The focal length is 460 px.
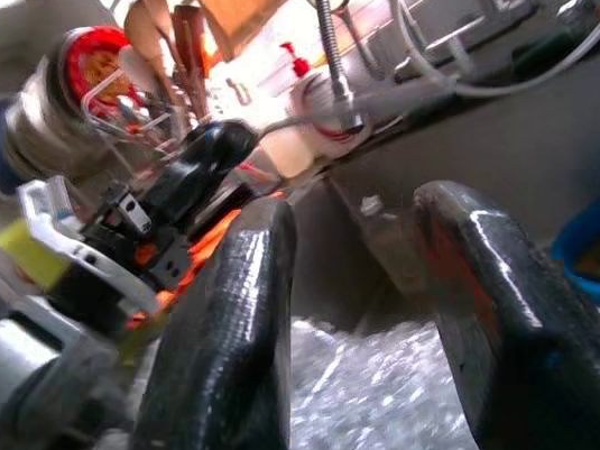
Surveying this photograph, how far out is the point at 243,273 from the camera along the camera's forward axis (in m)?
0.065

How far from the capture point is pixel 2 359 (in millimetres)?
210

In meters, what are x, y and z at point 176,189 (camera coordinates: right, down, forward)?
(-0.070, -0.020, 0.251)

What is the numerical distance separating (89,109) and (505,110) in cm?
60.9

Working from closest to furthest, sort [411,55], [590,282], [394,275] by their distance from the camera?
[590,282] < [411,55] < [394,275]

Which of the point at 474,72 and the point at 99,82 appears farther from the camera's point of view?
the point at 99,82

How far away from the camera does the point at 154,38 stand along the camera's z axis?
68.7 cm

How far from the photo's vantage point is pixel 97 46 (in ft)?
2.323

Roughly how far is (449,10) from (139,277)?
0.484 meters

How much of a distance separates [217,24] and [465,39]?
409 mm

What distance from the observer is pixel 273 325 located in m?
0.061

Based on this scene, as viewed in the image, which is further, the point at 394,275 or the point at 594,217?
the point at 394,275

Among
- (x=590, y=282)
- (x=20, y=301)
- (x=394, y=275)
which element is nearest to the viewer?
(x=20, y=301)

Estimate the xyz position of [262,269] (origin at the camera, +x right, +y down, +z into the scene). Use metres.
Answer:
(-0.006, 0.007, 0.066)

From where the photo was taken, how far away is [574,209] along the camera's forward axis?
505 mm

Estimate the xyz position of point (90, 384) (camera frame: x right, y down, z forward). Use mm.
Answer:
(-109, 83, 231)

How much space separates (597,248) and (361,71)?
0.386 m

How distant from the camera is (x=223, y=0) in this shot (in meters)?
0.682

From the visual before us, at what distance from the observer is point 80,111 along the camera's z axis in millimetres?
730

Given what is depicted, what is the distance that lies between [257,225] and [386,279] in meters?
0.657

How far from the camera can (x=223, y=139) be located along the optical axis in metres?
0.263

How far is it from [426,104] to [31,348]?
0.494 m

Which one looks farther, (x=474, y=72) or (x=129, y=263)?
(x=474, y=72)
